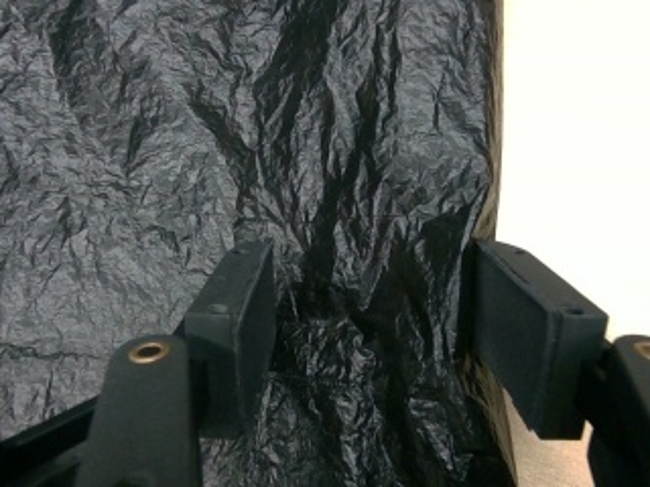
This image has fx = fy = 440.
### How distant is the point at (x=283, y=173) from the point at (x=208, y=55)? Answer in centimeters. Round it. Say it as you would aloud.
Six centimetres

### How distant is the point at (x=297, y=67) from the point at (x=386, y=183)? Answer in centimeters. Round it. Say it as you would aloud.
Five centimetres

### How distant is the point at (x=581, y=195) from the point at (x=128, y=305)? Answer in centimeters. Round it. Say it as you would aloud.
Fourteen centimetres

### For this photo, is the point at (x=208, y=55) or the point at (x=386, y=183) closer to the camera?
The point at (x=386, y=183)

